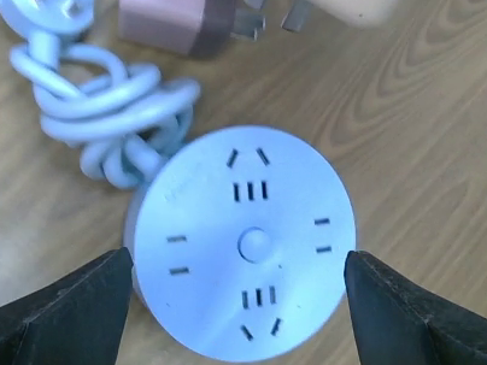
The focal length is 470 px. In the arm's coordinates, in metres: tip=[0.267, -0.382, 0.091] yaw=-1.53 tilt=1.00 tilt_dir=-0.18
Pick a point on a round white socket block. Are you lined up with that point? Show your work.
Round white socket block: at (241, 230)
Where the gripper would land if it went straight down: (192, 254)
Offset right in the image ≈ 0.008 m
Offset up in the image ≈ 0.010 m
Image right, in the arm's axes = (cos(yaw), sin(yaw)) = (cos(-1.53), sin(-1.53)) = (0.041, -0.999)
Image up, in the arm's axes = (-sin(yaw), cos(yaw)) = (0.999, 0.041)
Move = offset right × image right + offset up × image up = 0.008 × (0.041, -0.999) + 0.010 × (0.999, 0.041) = (0.010, -0.008) m
New position = tip + move = (0.267, -0.382) + (0.010, -0.008) = (0.277, -0.390) m
Distance to move = √(0.010² + (-0.008)²) = 0.013 m
Lined up (within 0.02 m)? 0.013 < 0.02, so yes
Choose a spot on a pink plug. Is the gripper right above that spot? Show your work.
Pink plug: at (179, 9)
Where the gripper would land if it went straight down: (192, 254)
Offset right in the image ≈ -0.014 m
Offset up in the image ≈ 0.096 m
Image right, in the arm's axes = (cos(yaw), sin(yaw)) = (cos(-1.53), sin(-1.53)) = (0.041, -0.999)
Image up, in the arm's axes = (-sin(yaw), cos(yaw)) = (0.999, 0.041)
Move = offset right × image right + offset up × image up = -0.014 × (0.041, -0.999) + 0.096 × (0.999, 0.041) = (0.095, 0.018) m
New position = tip + move = (0.267, -0.382) + (0.095, 0.018) = (0.362, -0.364) m
Distance to move = √(0.095² + 0.018²) = 0.097 m
Lined up (within 0.02 m)? 0.097 ≥ 0.02, so no
